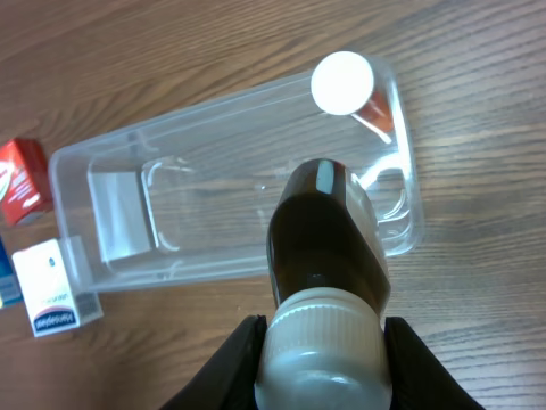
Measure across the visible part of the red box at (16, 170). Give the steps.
Real size ≈ 9.5 cm
Opposite edges: (5, 145), (38, 216)
Apparent size = sqrt((38 - 5)^2 + (216 - 145)^2) = 78 px
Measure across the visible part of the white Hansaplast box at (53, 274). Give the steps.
Real size ≈ 10.8 cm
Opposite edges: (45, 242), (69, 329)
Apparent size = sqrt((69 - 45)^2 + (329 - 242)^2) = 90 px
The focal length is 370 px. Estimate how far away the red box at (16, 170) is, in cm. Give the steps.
Distance from the camera = focal length * real size / apparent size = 370 * 9.5 / 78 = 45.1 cm
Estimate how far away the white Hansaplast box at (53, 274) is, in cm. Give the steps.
Distance from the camera = focal length * real size / apparent size = 370 * 10.8 / 90 = 44.4 cm
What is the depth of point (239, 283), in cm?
39.8
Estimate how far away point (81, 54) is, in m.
0.44
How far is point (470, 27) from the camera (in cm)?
30.4
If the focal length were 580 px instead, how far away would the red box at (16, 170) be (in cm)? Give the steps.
Distance from the camera = focal length * real size / apparent size = 580 * 9.5 / 78 = 70.6 cm
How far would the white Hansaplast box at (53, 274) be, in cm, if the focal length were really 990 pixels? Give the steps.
Distance from the camera = focal length * real size / apparent size = 990 * 10.8 / 90 = 118.8 cm
